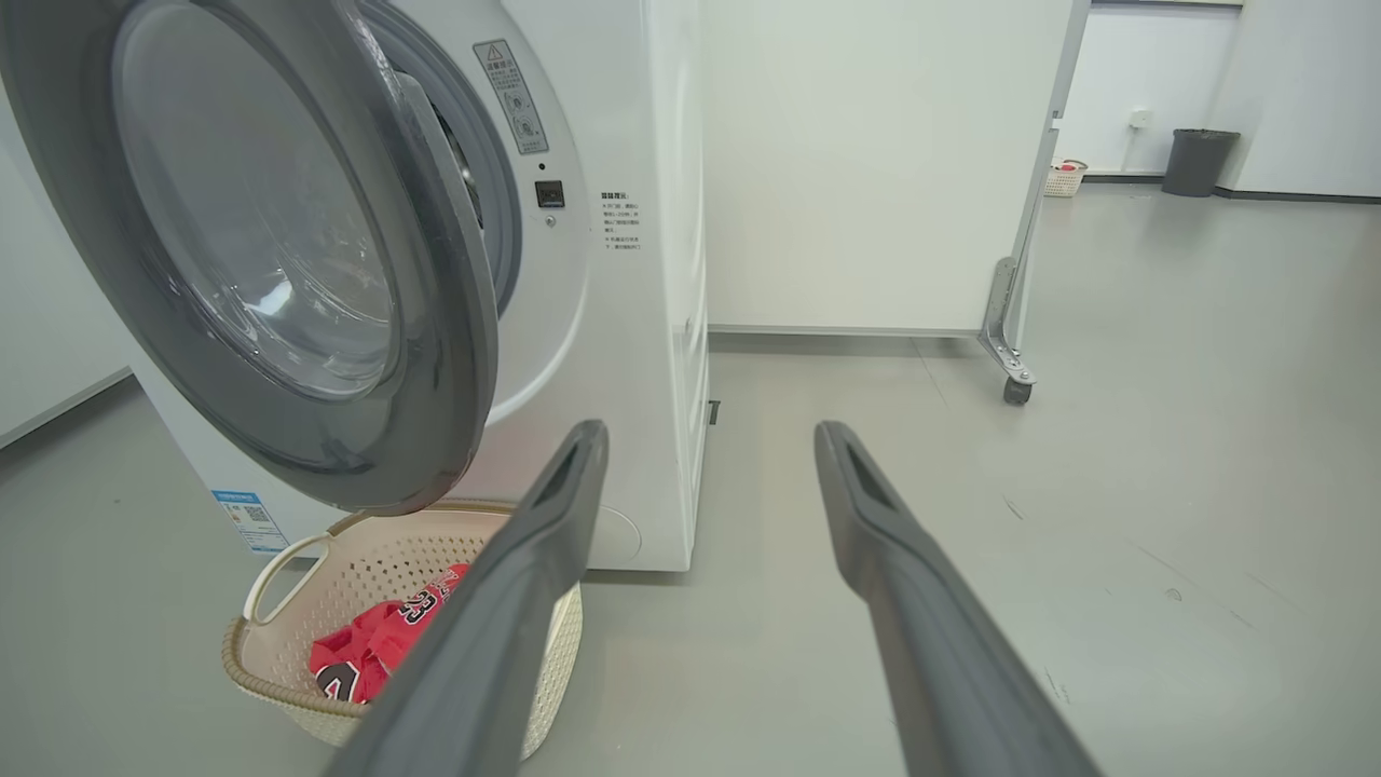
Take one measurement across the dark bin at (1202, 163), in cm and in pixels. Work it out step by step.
True span ≈ 23.3 cm
Edge pixels: (1170, 156), (1224, 168)
Apparent span = √((1224 − 1170)² + (168 − 156)²) = 55 px
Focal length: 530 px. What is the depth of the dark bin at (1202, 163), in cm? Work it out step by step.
Distance = focal length × true span ÷ apparent span = 530 × 23.3 ÷ 55 = 224.5 cm
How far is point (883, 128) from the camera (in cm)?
89.3
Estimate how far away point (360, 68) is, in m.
0.228
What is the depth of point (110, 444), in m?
0.940
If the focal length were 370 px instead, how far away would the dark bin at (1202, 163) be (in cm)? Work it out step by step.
Distance = focal length × true span ÷ apparent span = 370 × 23.3 ÷ 55 = 156.7 cm
